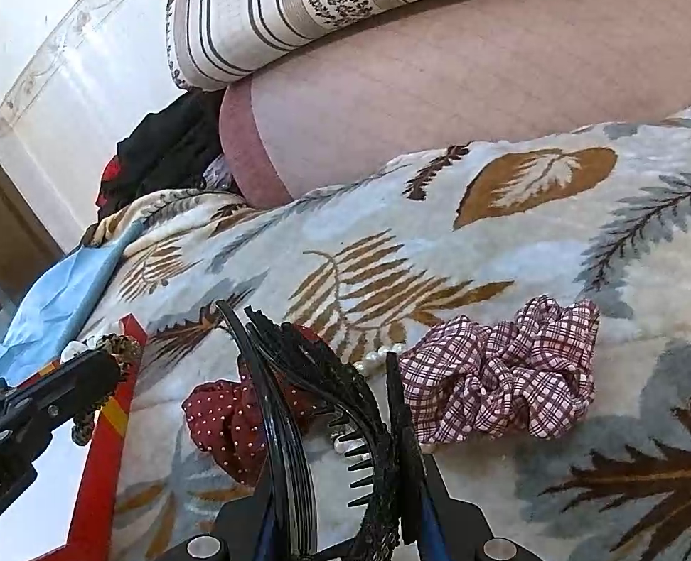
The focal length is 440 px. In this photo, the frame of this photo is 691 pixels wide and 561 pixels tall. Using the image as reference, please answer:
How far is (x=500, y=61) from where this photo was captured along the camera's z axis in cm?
42.3

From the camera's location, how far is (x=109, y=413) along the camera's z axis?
0.280 metres

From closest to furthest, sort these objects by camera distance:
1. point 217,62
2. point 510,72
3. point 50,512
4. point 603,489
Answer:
1. point 603,489
2. point 50,512
3. point 510,72
4. point 217,62

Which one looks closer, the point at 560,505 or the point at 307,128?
the point at 560,505

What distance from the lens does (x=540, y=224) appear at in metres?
0.278

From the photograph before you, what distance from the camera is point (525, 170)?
349mm

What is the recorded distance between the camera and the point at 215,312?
37.7cm

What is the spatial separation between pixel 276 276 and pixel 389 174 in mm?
191

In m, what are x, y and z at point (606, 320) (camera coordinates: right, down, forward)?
(0.132, 0.016, 0.192)

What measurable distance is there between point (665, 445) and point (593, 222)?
16.7 centimetres

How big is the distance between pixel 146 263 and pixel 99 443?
1.189 feet

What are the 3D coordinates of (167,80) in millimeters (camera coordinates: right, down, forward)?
(-385, -457, 841)

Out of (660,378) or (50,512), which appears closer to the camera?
(660,378)

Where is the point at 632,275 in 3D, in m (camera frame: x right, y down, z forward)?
(0.159, -0.009, 0.206)

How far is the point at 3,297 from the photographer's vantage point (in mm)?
980

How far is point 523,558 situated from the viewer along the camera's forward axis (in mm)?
64

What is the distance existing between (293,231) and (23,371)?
0.434 meters

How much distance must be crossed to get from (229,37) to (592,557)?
0.582m

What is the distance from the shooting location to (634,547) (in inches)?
4.18

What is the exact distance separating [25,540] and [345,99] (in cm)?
55.8

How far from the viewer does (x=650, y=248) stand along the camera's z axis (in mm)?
215

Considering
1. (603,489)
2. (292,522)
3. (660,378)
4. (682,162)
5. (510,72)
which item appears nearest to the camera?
(292,522)

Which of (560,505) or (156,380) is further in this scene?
(156,380)
